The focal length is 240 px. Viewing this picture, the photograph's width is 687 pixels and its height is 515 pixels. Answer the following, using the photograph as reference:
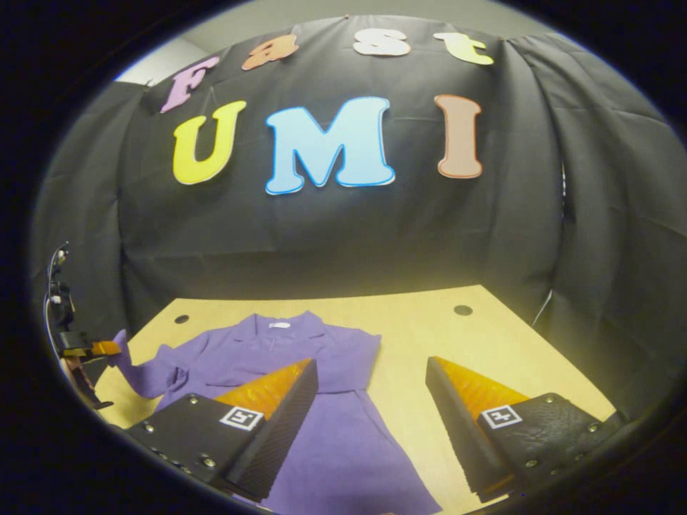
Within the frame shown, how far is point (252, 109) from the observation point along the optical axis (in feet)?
1.731

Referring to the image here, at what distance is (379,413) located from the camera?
0.885 ft

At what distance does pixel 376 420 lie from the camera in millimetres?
252

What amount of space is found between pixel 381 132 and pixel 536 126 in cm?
52.7

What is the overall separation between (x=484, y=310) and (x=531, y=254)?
0.280m

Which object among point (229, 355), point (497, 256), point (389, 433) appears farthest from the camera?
point (497, 256)

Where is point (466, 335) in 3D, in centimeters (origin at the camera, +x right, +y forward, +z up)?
(26.6, 42.4, -19.6)

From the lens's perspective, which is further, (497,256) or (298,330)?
(497,256)

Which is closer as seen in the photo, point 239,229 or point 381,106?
point 381,106

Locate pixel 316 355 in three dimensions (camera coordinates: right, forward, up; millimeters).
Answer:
(-57, 407, -214)

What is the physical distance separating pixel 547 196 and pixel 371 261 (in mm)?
606

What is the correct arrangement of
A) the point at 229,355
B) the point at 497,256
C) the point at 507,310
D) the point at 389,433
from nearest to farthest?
1. the point at 389,433
2. the point at 229,355
3. the point at 507,310
4. the point at 497,256

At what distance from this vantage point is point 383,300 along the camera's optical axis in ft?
2.050

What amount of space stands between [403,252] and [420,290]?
159 mm

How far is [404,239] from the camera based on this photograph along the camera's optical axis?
62.6cm

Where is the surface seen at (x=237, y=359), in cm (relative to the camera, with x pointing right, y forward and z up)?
(-22.7, 39.7, -23.3)

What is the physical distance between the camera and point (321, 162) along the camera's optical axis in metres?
0.561

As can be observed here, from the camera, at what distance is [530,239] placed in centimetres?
53.2

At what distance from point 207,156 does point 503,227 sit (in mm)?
950

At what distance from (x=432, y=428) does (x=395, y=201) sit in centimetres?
57.9

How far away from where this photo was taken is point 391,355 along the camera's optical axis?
40.6 cm

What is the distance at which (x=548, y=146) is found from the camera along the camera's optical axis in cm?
41.5

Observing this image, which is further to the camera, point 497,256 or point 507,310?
point 497,256
